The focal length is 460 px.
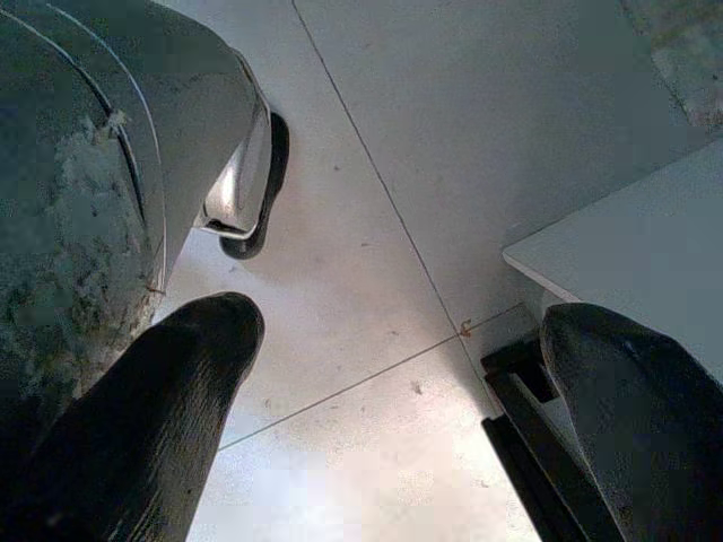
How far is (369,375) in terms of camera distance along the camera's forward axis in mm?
671

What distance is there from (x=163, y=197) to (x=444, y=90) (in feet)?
1.83

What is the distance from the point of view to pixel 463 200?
0.65 meters

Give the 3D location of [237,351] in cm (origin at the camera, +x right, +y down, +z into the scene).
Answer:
(-2.3, 1.6, 8.5)

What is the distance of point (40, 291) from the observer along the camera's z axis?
0.238 feet

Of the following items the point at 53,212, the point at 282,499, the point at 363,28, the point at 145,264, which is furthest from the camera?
the point at 282,499

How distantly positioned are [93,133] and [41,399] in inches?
2.13

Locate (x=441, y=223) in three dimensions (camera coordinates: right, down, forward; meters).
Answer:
(0.114, -0.062, 0.649)

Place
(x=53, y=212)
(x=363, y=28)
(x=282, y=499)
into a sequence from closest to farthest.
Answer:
(x=53, y=212)
(x=363, y=28)
(x=282, y=499)

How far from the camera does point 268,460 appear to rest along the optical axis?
69.5 centimetres

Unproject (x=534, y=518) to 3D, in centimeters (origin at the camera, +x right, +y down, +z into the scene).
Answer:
(18.9, 27.3, 49.0)

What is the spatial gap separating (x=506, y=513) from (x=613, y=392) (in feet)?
2.63

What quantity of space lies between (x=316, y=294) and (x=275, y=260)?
0.07 m

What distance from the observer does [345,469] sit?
704 millimetres

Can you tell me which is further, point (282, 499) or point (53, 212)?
point (282, 499)

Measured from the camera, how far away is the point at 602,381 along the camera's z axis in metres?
0.08

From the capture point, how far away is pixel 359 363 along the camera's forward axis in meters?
0.67

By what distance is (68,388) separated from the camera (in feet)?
0.26

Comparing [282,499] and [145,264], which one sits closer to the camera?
[145,264]

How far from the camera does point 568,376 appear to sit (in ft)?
0.29

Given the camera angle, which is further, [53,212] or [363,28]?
[363,28]

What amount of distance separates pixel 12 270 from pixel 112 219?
2.7 cm

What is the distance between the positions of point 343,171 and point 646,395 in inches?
22.55
